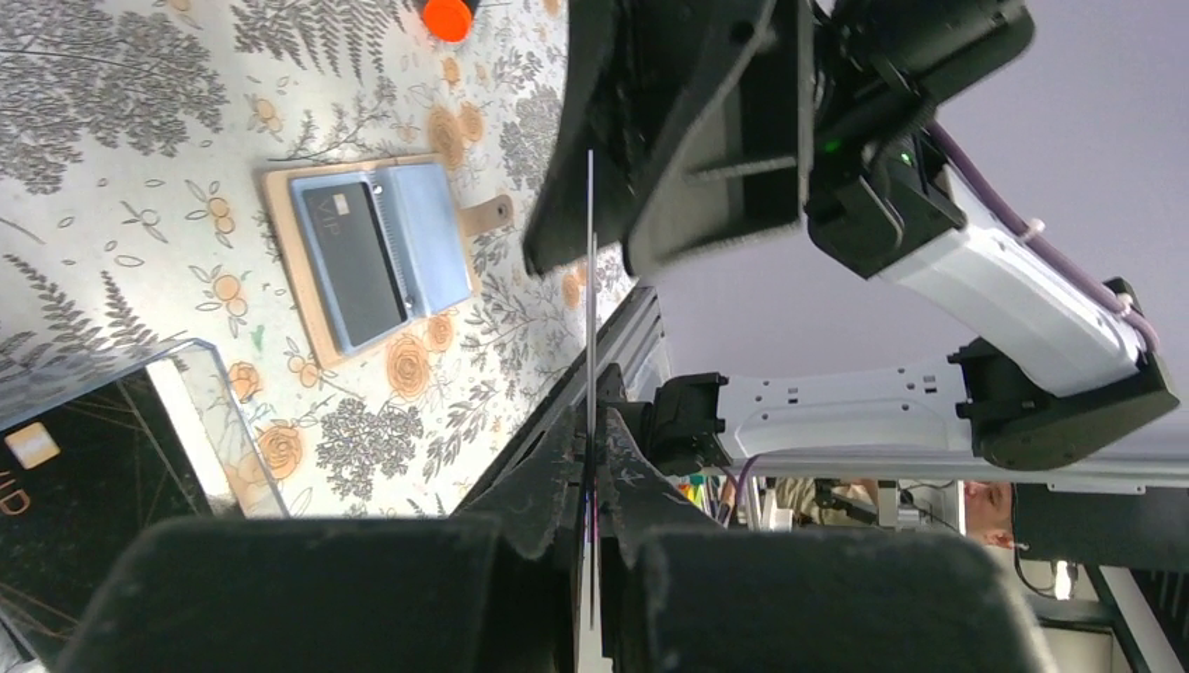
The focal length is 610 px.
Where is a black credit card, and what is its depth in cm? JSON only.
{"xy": [361, 297], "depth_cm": 34.1}
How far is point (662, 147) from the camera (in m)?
0.168
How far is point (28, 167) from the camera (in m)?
0.210
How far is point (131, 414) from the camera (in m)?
0.193
